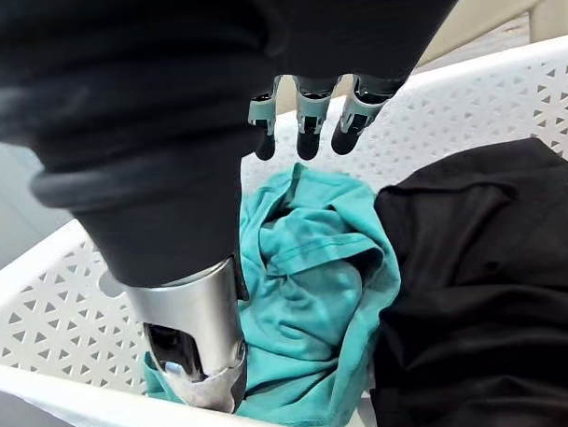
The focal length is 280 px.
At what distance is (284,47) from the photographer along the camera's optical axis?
0.197 feet

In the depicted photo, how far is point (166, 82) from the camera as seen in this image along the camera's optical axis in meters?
0.045

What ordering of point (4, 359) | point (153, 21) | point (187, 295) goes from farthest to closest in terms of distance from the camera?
point (4, 359) > point (187, 295) > point (153, 21)

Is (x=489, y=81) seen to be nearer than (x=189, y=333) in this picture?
No

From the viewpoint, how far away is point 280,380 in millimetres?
163

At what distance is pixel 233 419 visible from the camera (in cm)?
8.0

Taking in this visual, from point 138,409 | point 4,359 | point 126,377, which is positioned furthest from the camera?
point 126,377

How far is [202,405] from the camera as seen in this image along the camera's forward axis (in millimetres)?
80

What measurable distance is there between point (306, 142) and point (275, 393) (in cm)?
14.8

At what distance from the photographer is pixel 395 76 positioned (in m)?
0.085

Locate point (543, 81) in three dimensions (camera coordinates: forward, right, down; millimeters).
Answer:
(183, 160, -81)

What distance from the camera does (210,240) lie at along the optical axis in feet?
0.201

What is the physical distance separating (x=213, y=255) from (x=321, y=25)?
55 millimetres

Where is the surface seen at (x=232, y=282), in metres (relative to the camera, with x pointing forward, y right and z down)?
(0.071, -0.013, 0.018)

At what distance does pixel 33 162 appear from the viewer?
0.357 metres

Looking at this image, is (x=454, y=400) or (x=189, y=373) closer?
(x=189, y=373)

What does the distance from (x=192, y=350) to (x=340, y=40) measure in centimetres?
8.2

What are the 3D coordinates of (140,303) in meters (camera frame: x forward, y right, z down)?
(0.062, -0.033, 0.021)

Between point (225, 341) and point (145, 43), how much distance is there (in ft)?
0.215

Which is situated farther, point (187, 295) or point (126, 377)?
point (126, 377)

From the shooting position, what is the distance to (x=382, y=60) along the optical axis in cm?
7.7

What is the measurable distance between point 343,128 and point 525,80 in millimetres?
131

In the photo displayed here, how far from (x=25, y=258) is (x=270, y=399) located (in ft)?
0.521
